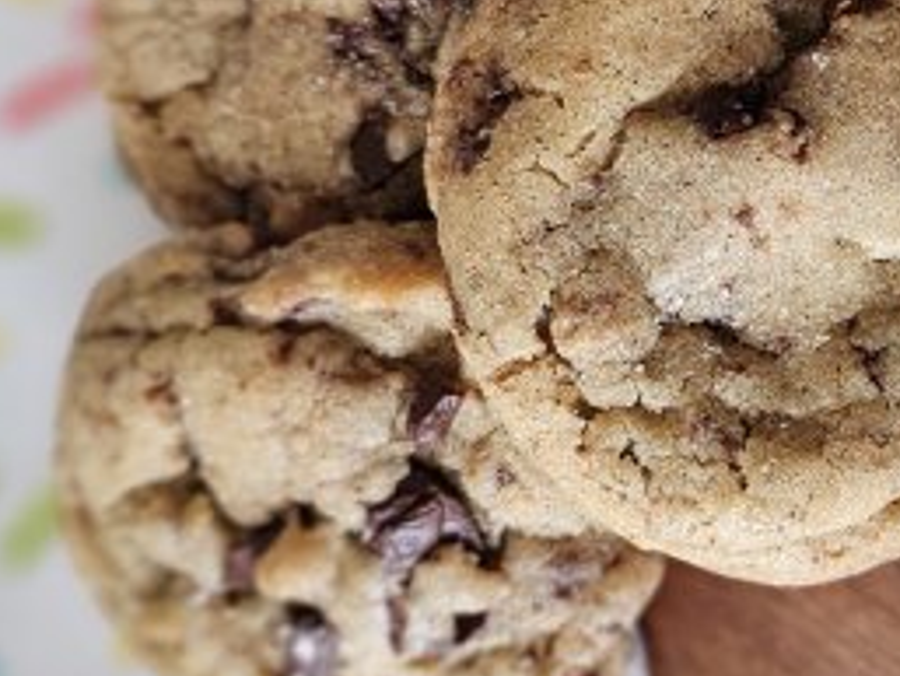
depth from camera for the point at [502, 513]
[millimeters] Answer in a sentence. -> In this image, the depth of the point at [502, 513] is roughly 376 mm.
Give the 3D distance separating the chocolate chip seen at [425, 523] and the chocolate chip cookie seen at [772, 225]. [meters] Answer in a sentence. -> distance from the chocolate chip seen at [425, 523] to the chocolate chip cookie seen at [772, 225] is roughly 0.053 m
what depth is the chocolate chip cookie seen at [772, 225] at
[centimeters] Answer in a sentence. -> The chocolate chip cookie seen at [772, 225] has a depth from the camera of 35.4 cm.
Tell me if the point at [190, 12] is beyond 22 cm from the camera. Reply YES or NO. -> YES.
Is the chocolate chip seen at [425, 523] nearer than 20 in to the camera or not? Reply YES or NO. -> YES.
